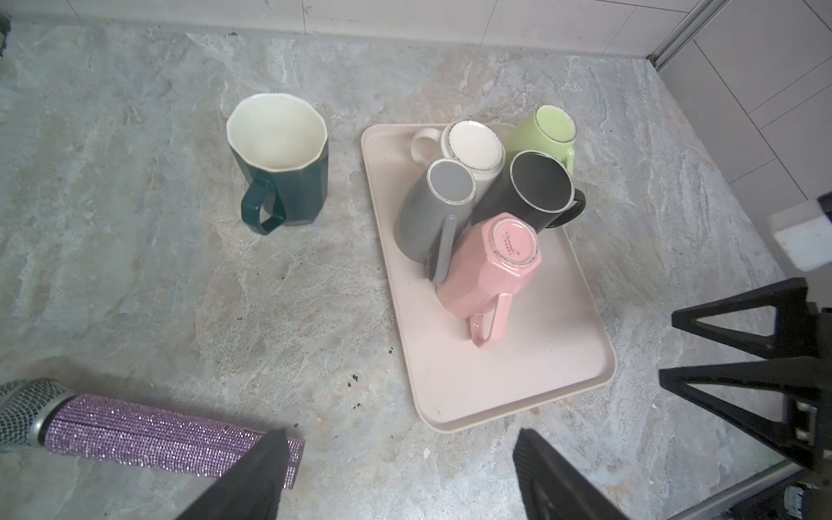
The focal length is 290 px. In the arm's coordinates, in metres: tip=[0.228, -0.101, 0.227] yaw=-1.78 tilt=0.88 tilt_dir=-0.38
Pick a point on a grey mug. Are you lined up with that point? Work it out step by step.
Grey mug: pixel (437, 206)
Spot straight below the gripper: (354, 421)
Offset right in the image ~ 0.065 m
Offset up in the image ~ 0.180 m
Image right, in the arm's axes = (cos(yaw), sin(yaw)) = (cos(-1.78), sin(-1.78)) = (-0.208, -0.978)
Image up, in the arm's axes = (-sin(yaw), cos(yaw)) = (0.978, -0.208)
Move = offset right * image right + offset up * image up = 0.065 * (-0.208, -0.978) + 0.180 * (0.978, -0.208) = (0.163, -0.101) m
Goal = tip + move = (0.228, -0.101) + (0.163, -0.101) = (0.391, -0.202) m
Distance to move = sqrt(0.163**2 + (-0.101)**2) = 0.192 m
Lined up (within 0.02 m)? 0.192 >= 0.02, so no
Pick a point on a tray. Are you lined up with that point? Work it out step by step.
Tray: pixel (553, 358)
Spot straight below the gripper: (354, 421)
Offset right in the image ~ 0.241 m
Offset up in the image ~ 0.061 m
Image right, in the arm's axes = (cos(yaw), sin(yaw)) = (cos(-1.78), sin(-1.78)) = (-0.208, -0.978)
Image up, in the arm's axes = (-sin(yaw), cos(yaw)) = (0.978, -0.208)
Move = offset right * image right + offset up * image up = 0.241 * (-0.208, -0.978) + 0.061 * (0.978, -0.208) = (0.010, -0.248) m
Goal = tip + move = (0.228, -0.101) + (0.010, -0.248) = (0.238, -0.349) m
Distance to move = sqrt(0.010**2 + (-0.248)**2) = 0.248 m
Lined up (within 0.02 m)? 0.248 >= 0.02, so no
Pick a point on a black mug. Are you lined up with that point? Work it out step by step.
Black mug: pixel (533, 192)
Spot straight below the gripper: (354, 421)
Offset right in the image ~ 0.175 m
Offset up in the image ~ 0.211 m
Image right, in the arm's axes = (cos(yaw), sin(yaw)) = (cos(-1.78), sin(-1.78)) = (-0.208, -0.978)
Image up, in the arm's axes = (-sin(yaw), cos(yaw)) = (0.978, -0.208)
Move = offset right * image right + offset up * image up = 0.175 * (-0.208, -0.978) + 0.211 * (0.978, -0.208) = (0.170, -0.215) m
Goal = tip + move = (0.228, -0.101) + (0.170, -0.215) = (0.398, -0.316) m
Distance to move = sqrt(0.170**2 + (-0.215)**2) = 0.274 m
Lined up (within 0.02 m)? 0.274 >= 0.02, so no
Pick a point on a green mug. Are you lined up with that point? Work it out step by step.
Green mug: pixel (547, 131)
Spot straight below the gripper: (354, 421)
Offset right in the image ~ 0.202 m
Offset up in the image ~ 0.289 m
Image right, in the arm's axes = (cos(yaw), sin(yaw)) = (cos(-1.78), sin(-1.78)) = (-0.208, -0.978)
Image up, in the arm's axes = (-sin(yaw), cos(yaw)) = (0.978, -0.208)
Move = offset right * image right + offset up * image up = 0.202 * (-0.208, -0.978) + 0.289 * (0.978, -0.208) = (0.241, -0.258) m
Goal = tip + move = (0.228, -0.101) + (0.241, -0.258) = (0.469, -0.359) m
Distance to move = sqrt(0.241**2 + (-0.258)**2) = 0.353 m
Lined up (within 0.02 m)? 0.353 >= 0.02, so no
